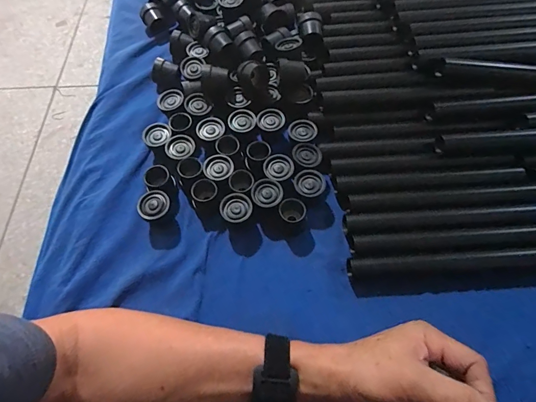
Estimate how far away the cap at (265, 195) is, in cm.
41.3
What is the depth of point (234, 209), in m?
0.393
